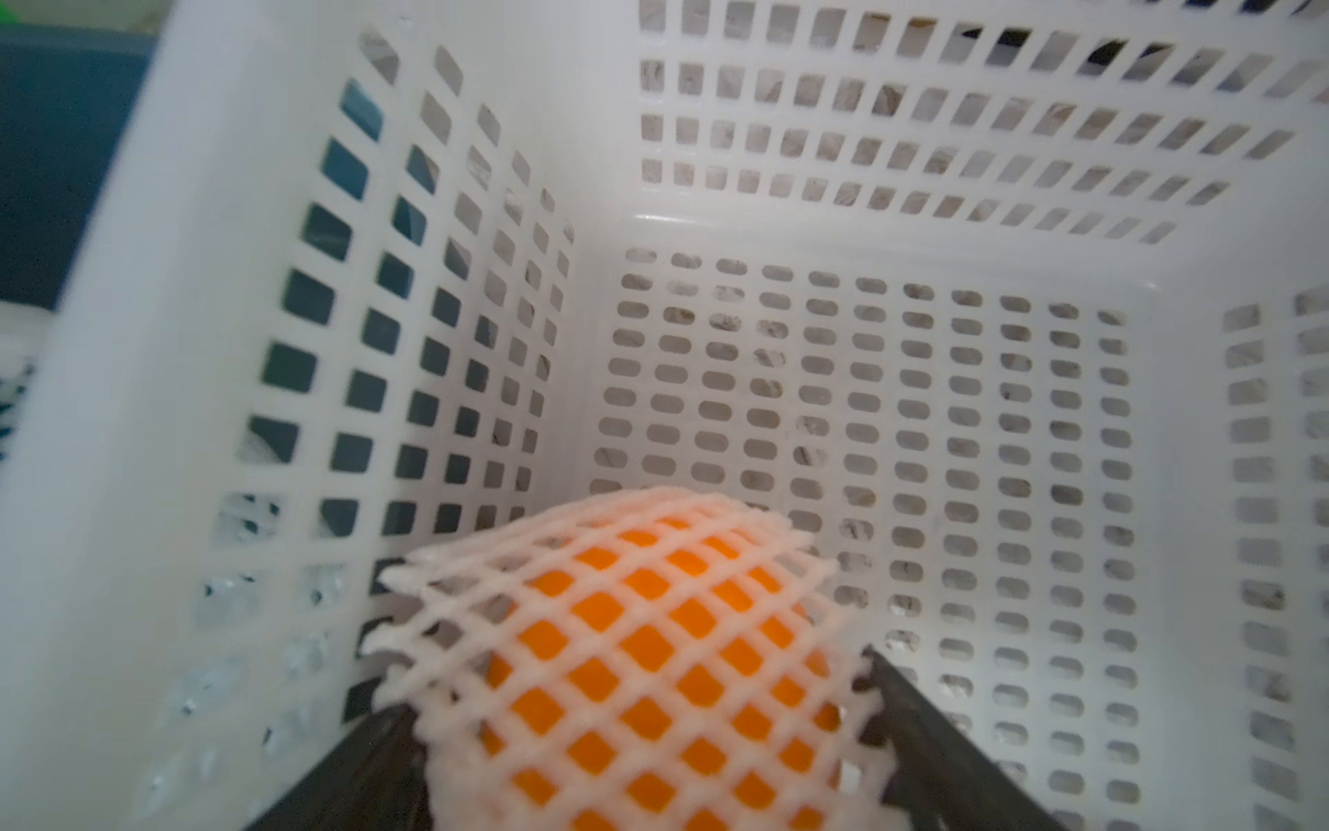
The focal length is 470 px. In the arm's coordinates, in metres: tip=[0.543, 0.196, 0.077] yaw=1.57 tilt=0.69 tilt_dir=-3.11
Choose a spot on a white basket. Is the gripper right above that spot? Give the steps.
White basket: pixel (1004, 422)
Where the gripper would land: (657, 678)
Error right in the picture ~ 0.109 m
Error up in the picture ~ 0.060 m
Picture right, in the arm's axes = (cos(yaw), sin(yaw)) = (cos(1.57), sin(1.57)) = (0.001, 1.000)
Picture up, in the arm's axes = (-sin(yaw), cos(yaw)) = (-1.000, 0.001)
Move = error right * picture right + error up * picture up = 0.109 * (0.001, 1.000) + 0.060 * (-1.000, 0.001) = (-0.060, 0.109) m
New position = tip + move = (0.543, 0.196) + (-0.060, 0.109) = (0.483, 0.305) m
Distance to move = sqrt((-0.060)**2 + 0.109**2) = 0.124 m
Lined up (within 0.02 m)? 0.124 >= 0.02, so no
